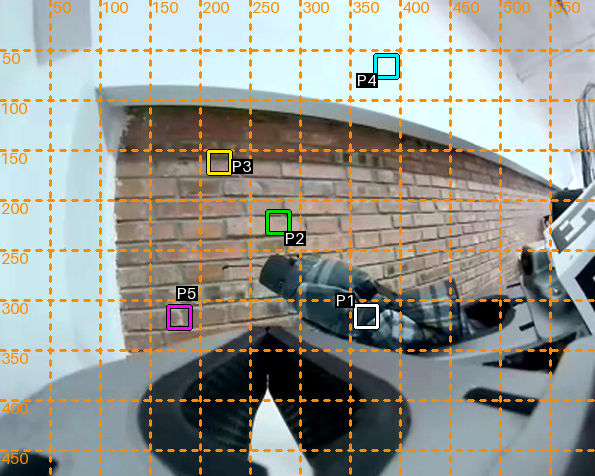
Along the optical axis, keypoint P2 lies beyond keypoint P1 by 0.457 meters.
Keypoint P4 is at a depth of 0.683 meters.
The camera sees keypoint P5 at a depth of 0.529 meters.
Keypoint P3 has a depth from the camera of 0.586 meters.
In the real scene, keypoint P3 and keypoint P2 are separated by 0.245 meters, point to point.
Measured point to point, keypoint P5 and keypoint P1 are 0.520 meters apart.
